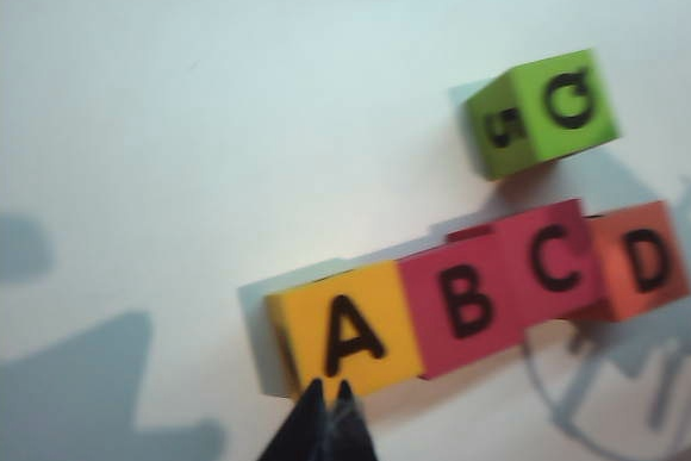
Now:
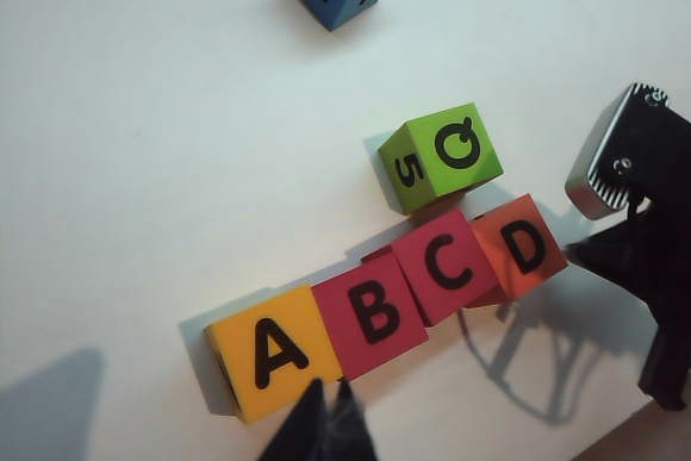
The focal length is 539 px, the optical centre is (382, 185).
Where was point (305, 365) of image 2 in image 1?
[382, 355]
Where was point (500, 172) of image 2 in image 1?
[619, 135]
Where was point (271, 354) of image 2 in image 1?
[343, 337]
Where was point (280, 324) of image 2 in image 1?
[357, 304]
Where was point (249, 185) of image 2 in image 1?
[318, 134]
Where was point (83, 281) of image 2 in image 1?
[131, 235]
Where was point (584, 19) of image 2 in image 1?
out of view
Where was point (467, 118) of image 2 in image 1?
[583, 67]
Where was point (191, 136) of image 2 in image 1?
[254, 73]
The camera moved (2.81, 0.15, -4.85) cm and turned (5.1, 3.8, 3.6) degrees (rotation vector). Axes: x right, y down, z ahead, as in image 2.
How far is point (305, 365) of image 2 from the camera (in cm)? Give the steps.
In image 1: (382, 355)
Lens distortion: small
Without the rotation = (382, 355) rotated by (-5.1, -3.8, -3.6) degrees = (358, 411)
Parallax in x = 358 − 305 = 53 px
Pixels from centre = 358 − 382 = -24 px
Depth = (focal length × move right − pixels from centre × move ahead) / parallax = (539 × 2.81 − (-24) × (-4.85)) / 53 = (1514.59 − 116.4) / 53 = 1398.19 / 53 = 26.4 cm
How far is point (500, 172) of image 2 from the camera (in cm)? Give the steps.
In image 1: (619, 135)
Lens distortion: small
Without the rotation = (619, 135) rotated by (-5.1, -3.8, -3.6) degrees = (574, 171)
Parallax in x = 574 − 500 = 74 px
Pixels from centre = 574 − 382 = 192 px
Depth = (focal length × move right − pixels from centre × move ahead) / parallax = (539 × 2.81 − 192 × (-4.85)) / 74 = (1514.59 − (-931.2)) / 74 = 2445.79 / 74 = 33.1 cm
